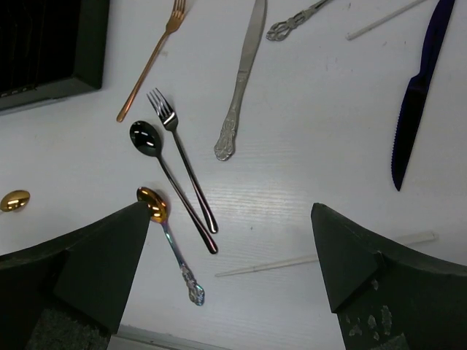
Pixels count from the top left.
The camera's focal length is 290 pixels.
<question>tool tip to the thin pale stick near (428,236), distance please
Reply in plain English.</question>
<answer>It measures 22.2 cm.</answer>
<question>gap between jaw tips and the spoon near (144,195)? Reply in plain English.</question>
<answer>About 24.7 cm straight-line.</answer>
